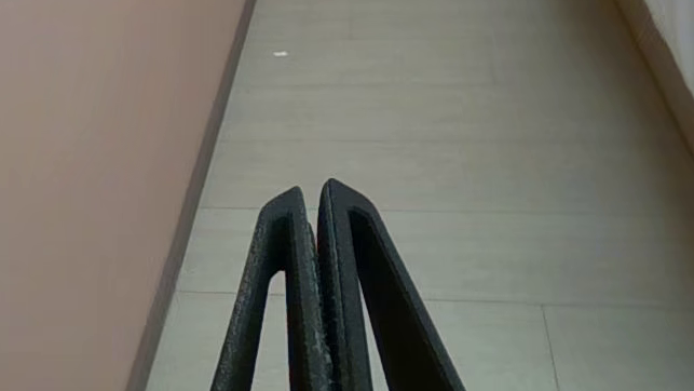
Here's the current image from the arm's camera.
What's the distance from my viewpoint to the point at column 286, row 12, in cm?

Roughly 175.5 centimeters.

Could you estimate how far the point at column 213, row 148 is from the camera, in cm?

Roughly 135.9 centimeters.

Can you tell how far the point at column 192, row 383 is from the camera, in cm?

Roughly 95.7 centimeters.

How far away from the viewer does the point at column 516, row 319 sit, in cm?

Roughly 104.7 centimeters.

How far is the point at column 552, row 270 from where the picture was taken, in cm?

Roughly 111.7 centimeters.

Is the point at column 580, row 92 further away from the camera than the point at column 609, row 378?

Yes.

